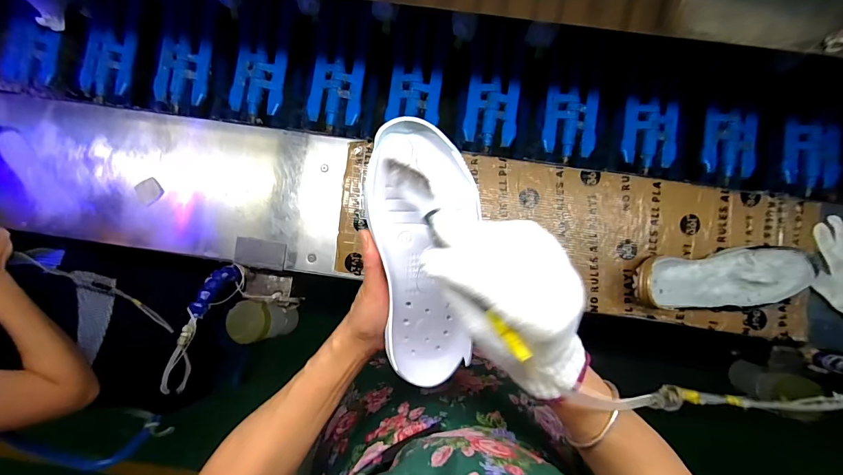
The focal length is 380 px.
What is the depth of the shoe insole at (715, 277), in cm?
60.8
